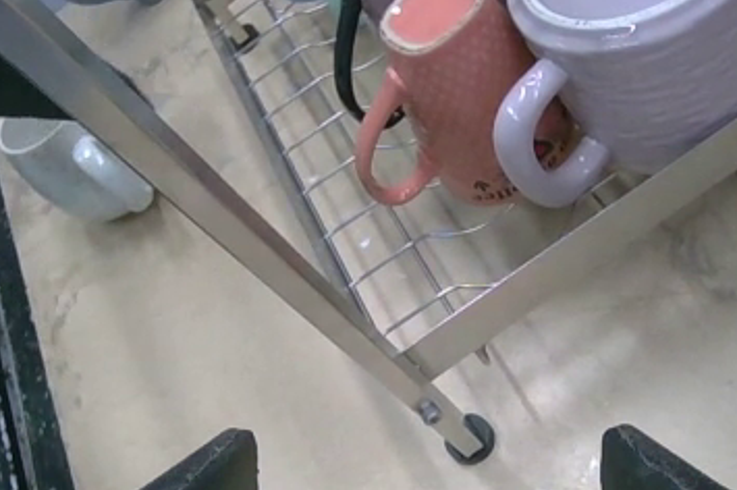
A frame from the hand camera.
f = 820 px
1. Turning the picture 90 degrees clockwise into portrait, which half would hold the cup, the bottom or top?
Bottom.
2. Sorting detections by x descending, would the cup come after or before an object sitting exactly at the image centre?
Before.
